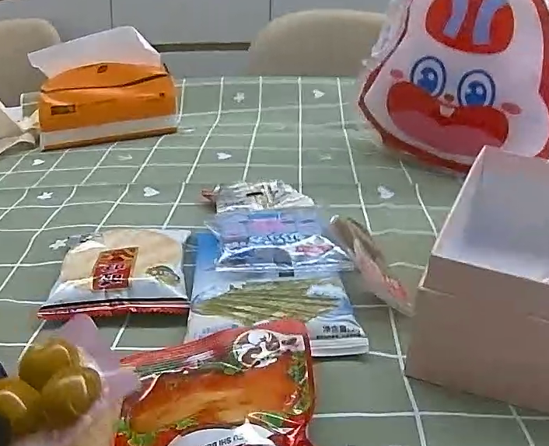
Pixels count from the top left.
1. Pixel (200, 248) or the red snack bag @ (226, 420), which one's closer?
The red snack bag @ (226, 420) is nearer.
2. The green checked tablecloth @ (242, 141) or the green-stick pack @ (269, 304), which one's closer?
The green-stick pack is nearer.
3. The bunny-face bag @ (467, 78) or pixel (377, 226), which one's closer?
Pixel (377, 226) is nearer.
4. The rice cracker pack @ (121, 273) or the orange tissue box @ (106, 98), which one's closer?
The rice cracker pack is nearer.
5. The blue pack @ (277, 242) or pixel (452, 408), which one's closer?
Pixel (452, 408) is nearer.
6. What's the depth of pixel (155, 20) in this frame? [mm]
Pixel (155, 20) sits about 1445 mm away.
